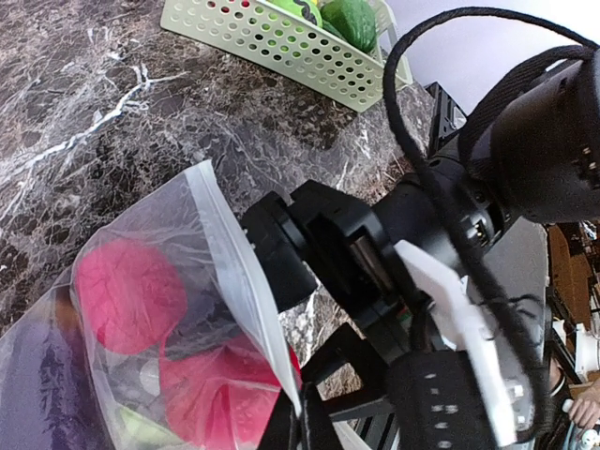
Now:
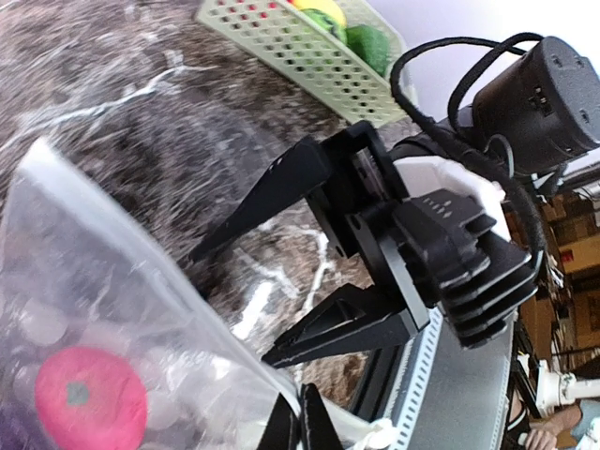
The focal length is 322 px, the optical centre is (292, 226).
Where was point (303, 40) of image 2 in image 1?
[273, 27]
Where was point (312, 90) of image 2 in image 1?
[294, 77]
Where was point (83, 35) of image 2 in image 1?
[46, 70]
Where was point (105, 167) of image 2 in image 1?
[82, 201]
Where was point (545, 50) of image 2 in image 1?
moved
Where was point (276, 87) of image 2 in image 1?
[254, 81]
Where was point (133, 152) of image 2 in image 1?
[108, 180]
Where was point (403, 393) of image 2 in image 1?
hidden
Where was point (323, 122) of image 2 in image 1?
[313, 107]
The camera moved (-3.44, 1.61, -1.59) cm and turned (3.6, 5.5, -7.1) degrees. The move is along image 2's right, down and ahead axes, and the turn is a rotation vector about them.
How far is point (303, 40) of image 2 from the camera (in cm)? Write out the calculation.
Same point in image 1: (273, 27)
Lens distortion: too large to triangulate
Depth ≈ 30.3 cm
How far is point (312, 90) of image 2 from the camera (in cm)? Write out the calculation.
Same point in image 1: (294, 77)
Lens distortion: too large to triangulate
Depth ≈ 36.7 cm
